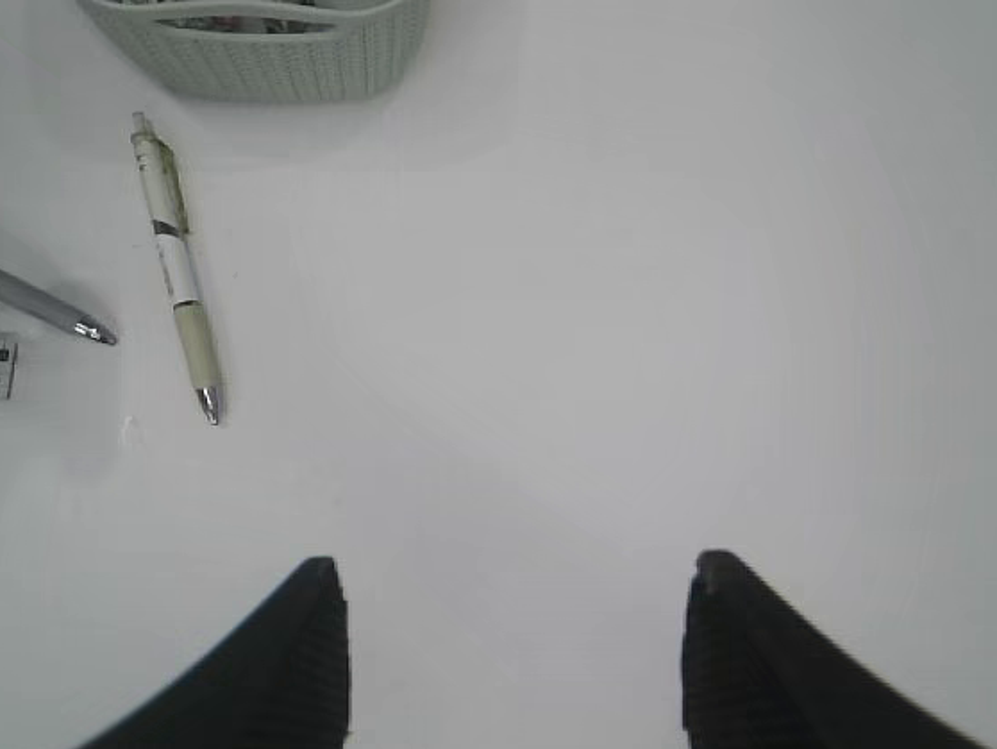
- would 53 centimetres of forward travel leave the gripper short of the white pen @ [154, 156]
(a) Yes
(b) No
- (b)
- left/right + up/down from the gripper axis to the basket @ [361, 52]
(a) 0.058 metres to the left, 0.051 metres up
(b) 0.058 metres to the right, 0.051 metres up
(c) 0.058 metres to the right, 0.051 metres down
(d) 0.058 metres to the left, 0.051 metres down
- (a)
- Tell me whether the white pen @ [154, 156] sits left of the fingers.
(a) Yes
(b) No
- (a)
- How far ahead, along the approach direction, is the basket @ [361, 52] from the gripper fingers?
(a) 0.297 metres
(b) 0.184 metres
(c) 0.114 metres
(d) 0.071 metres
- (a)
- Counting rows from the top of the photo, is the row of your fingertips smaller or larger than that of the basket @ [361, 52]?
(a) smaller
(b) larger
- (b)
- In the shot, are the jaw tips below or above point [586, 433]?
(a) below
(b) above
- (a)
